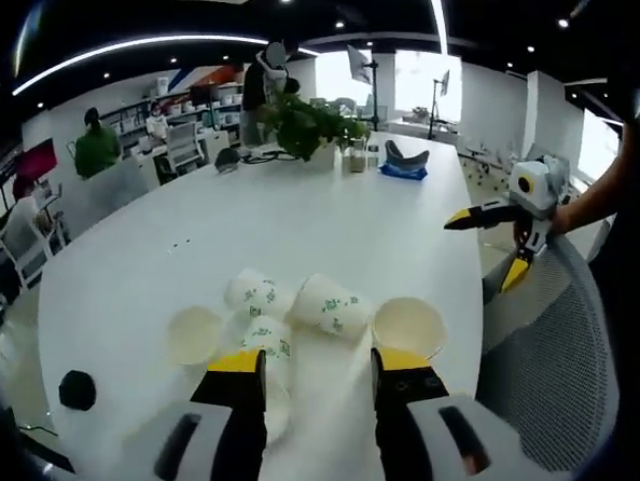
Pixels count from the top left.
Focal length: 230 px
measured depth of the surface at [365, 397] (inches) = 8
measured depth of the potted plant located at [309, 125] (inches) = 27
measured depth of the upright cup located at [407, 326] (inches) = 8
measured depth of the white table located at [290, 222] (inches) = 21
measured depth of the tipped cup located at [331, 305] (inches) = 10
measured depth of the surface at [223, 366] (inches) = 3
